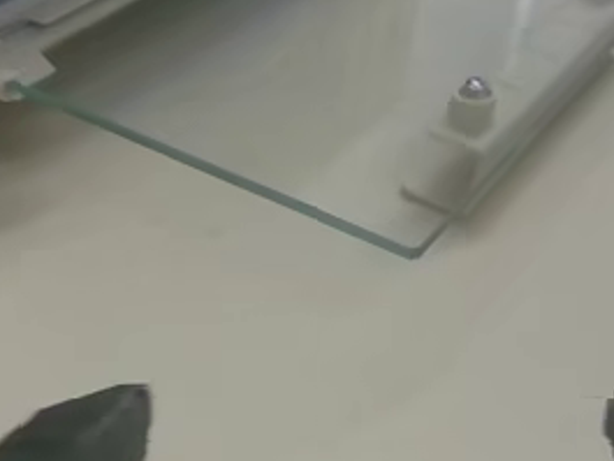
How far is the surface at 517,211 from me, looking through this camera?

245 mm.

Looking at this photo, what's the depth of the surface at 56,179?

257 mm.

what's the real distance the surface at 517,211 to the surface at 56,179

125 mm.

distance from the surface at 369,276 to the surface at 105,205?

75 mm.

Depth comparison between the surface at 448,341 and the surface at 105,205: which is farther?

The surface at 105,205.

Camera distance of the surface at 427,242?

236 mm.

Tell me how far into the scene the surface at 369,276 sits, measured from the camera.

226 mm.

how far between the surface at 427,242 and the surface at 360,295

26 mm.

